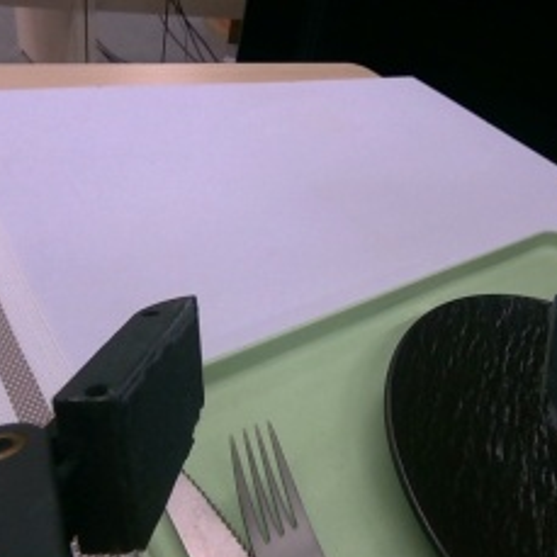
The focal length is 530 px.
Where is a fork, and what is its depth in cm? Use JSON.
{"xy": [283, 538], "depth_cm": 19.6}
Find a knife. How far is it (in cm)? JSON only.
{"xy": [195, 514], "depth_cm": 19.3}
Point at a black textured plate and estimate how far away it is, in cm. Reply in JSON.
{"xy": [521, 521], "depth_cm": 21.6}
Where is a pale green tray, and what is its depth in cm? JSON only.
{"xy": [302, 383], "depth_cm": 25.5}
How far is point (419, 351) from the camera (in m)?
0.26
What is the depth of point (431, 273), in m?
0.36
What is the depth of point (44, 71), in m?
0.45
